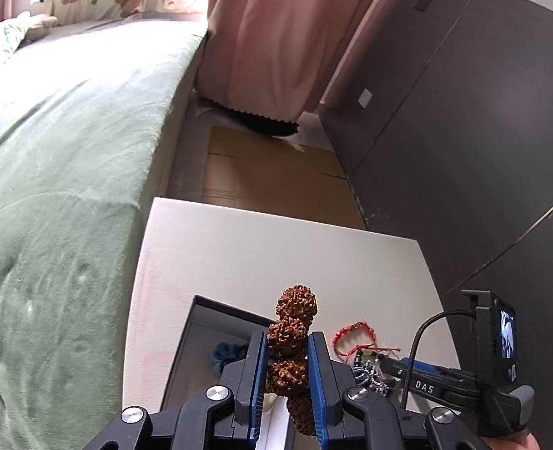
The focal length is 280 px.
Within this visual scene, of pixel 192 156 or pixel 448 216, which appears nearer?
pixel 448 216

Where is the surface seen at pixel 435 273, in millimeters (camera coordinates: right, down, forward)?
(501, 140, 772)

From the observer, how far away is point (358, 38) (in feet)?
4.50

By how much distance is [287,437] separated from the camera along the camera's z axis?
0.17 m

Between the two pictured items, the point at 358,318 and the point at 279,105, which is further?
the point at 279,105

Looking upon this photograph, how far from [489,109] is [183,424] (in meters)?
0.96

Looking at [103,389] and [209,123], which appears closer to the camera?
[103,389]

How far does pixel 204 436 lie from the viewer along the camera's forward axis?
0.05 m

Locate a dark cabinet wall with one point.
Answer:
(511,133)

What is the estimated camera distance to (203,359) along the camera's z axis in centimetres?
23.3

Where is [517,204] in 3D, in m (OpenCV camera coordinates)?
(0.616, -0.084, 0.524)

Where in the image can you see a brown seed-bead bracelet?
(296, 302)

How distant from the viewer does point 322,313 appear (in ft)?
1.03

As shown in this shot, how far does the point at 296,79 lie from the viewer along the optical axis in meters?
1.20

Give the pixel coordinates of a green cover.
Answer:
(34,156)

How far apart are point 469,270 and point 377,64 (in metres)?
1.09

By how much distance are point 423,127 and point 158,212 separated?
95.2 centimetres

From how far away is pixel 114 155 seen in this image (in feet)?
1.23

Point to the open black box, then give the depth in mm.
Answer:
(211, 306), 221 mm

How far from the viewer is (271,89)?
3.984 ft

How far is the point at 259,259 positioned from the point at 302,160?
3.535ft
